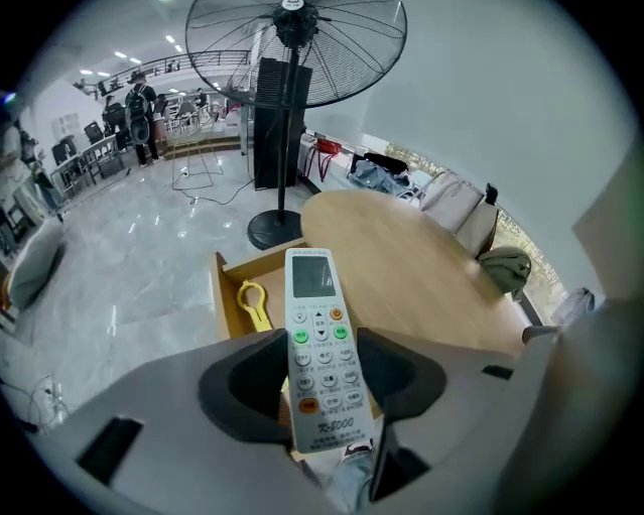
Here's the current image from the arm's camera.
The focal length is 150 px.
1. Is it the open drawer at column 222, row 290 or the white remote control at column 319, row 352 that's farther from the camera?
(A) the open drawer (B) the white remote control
A
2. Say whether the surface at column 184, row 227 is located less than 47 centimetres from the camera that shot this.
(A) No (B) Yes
A
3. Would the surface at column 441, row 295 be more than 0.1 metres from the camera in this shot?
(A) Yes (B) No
A
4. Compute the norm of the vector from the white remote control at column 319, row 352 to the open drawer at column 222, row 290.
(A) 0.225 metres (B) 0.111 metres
A
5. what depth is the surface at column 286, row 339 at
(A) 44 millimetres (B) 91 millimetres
B
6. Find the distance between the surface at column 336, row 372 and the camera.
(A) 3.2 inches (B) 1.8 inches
A
